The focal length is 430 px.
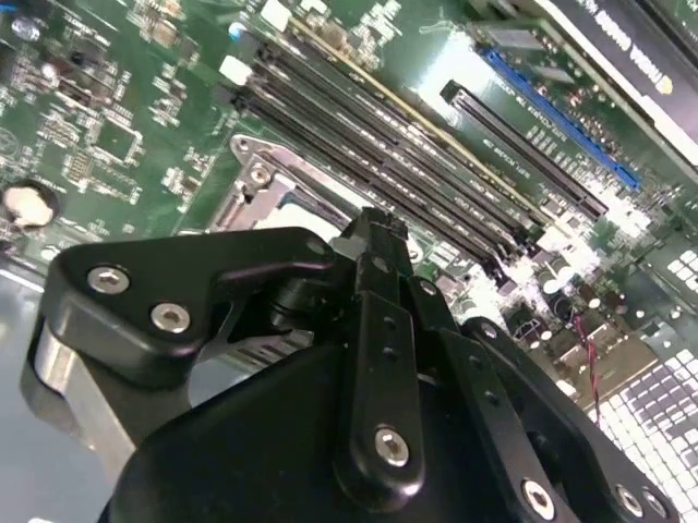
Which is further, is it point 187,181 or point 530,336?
point 530,336

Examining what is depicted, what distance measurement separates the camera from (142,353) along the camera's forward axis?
0.065 m

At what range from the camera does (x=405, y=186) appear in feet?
0.625

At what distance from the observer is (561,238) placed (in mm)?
206

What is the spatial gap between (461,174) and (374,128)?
0.044 m

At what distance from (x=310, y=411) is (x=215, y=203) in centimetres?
14.6

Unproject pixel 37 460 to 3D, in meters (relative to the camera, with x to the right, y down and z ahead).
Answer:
(-0.208, 0.135, 0.288)

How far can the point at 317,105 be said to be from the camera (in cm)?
17.2

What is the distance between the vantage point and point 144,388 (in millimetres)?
68

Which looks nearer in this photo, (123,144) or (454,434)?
(454,434)

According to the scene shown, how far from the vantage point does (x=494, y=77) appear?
0.169 meters

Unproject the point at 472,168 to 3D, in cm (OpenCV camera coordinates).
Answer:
(5.4, -3.9, 18.7)

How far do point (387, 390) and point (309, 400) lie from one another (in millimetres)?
13

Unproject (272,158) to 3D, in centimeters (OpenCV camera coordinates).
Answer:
(-3.2, -4.3, 18.3)

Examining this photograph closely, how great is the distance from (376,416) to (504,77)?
15.0cm

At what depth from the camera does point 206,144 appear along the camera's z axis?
183 mm

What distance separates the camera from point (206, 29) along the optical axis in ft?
0.525

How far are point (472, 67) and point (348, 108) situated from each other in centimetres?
5.1

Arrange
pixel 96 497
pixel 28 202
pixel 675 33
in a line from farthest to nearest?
pixel 96 497
pixel 28 202
pixel 675 33

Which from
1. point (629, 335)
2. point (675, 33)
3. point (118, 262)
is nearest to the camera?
point (118, 262)

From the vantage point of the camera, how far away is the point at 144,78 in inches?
6.66

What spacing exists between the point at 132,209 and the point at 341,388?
16.4 centimetres

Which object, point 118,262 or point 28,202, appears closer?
point 118,262
